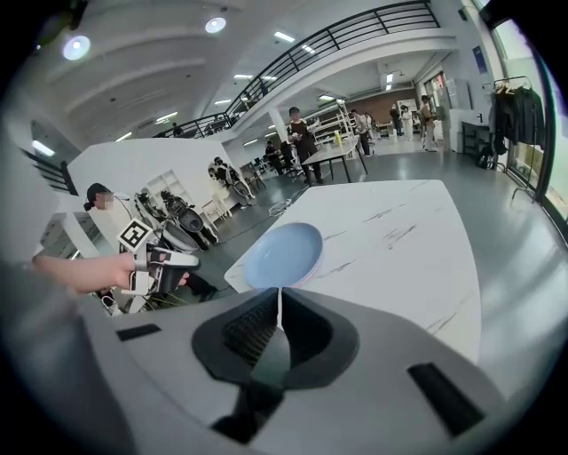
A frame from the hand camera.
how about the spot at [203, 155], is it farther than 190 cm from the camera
Yep.
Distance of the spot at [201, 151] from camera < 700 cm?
Yep.
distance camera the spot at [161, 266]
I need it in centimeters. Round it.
Around 24 cm.
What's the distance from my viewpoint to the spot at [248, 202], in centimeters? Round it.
Around 402 cm.
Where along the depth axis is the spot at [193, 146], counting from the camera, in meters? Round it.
Around 3.19 m.
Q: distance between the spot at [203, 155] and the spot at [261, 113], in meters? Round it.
Around 2.78 m.
